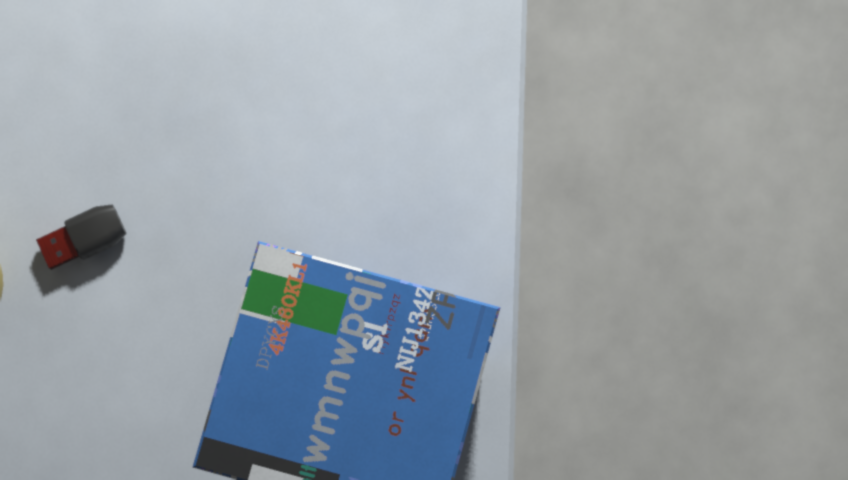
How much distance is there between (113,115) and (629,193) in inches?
27.50

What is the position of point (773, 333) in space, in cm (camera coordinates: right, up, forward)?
(24.1, -6.4, 138.2)

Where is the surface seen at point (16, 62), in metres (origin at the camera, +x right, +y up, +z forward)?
(-0.152, 0.066, 0.751)

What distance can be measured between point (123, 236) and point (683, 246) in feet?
2.350

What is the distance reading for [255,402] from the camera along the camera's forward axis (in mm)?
549

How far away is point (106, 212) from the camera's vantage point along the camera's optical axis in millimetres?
733

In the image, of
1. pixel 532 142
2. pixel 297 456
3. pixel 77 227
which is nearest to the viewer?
pixel 297 456

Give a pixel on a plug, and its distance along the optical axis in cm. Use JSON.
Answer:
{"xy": [82, 236], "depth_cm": 73.1}

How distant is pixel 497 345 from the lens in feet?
2.412

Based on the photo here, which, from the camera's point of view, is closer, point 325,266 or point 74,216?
point 325,266

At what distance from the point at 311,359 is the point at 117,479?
0.665 ft

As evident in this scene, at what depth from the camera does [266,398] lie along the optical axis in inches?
21.61

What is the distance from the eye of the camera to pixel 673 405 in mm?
1375

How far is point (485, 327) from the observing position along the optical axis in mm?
552

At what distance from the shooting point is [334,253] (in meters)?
0.740

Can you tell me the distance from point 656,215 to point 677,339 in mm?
87

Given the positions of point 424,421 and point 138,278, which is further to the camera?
point 138,278

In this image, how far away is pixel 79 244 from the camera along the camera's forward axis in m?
0.731
